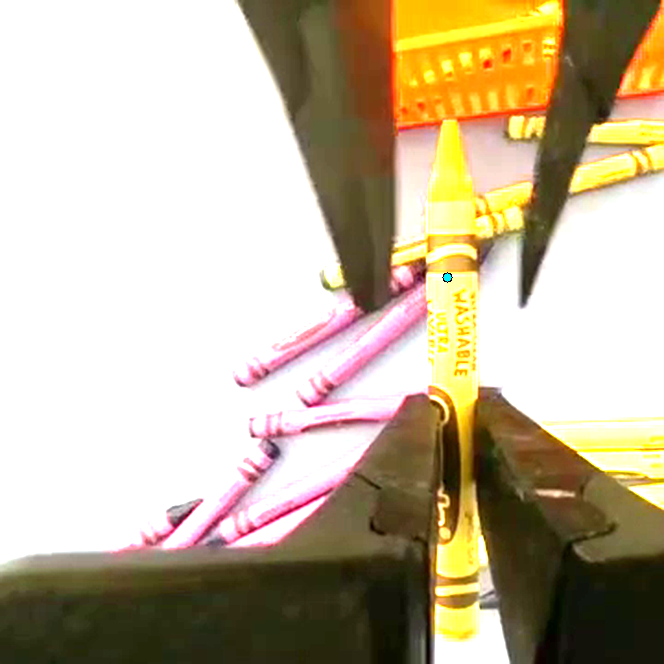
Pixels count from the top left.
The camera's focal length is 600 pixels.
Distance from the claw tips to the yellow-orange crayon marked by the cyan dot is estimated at 3 centimeters.
